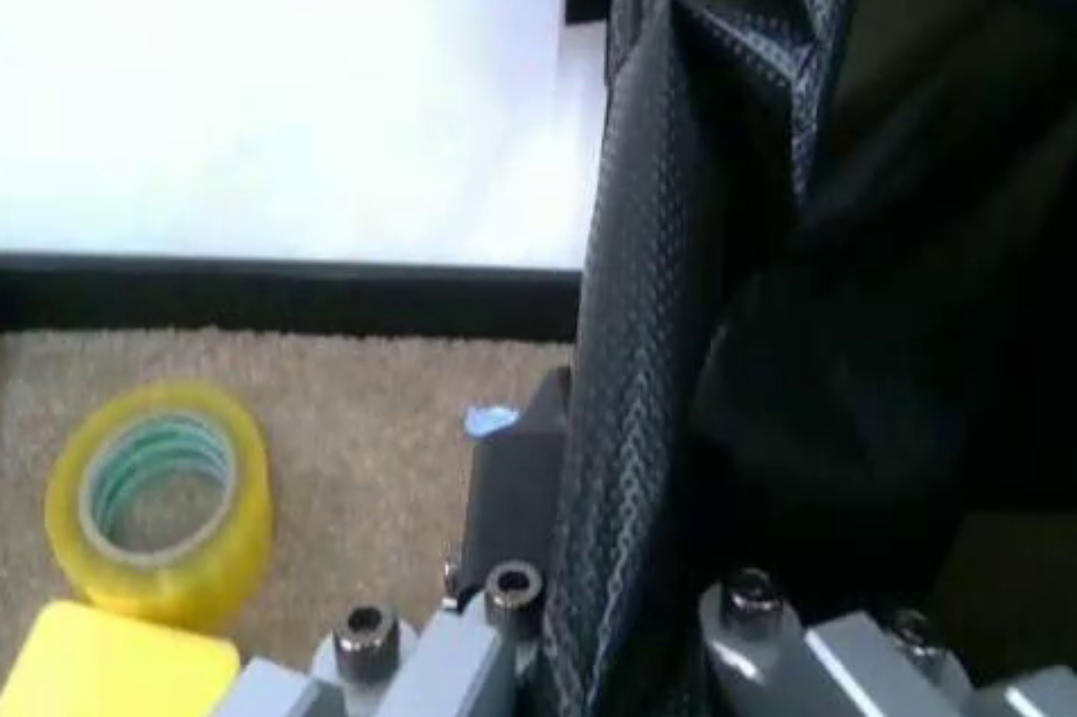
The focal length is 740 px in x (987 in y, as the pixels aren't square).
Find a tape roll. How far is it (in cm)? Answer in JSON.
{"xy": [164, 428], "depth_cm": 47.5}
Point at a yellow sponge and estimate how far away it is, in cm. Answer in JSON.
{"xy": [105, 695], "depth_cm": 37.7}
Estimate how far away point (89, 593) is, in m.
0.41
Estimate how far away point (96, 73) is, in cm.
43.3
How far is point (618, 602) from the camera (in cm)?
8.3
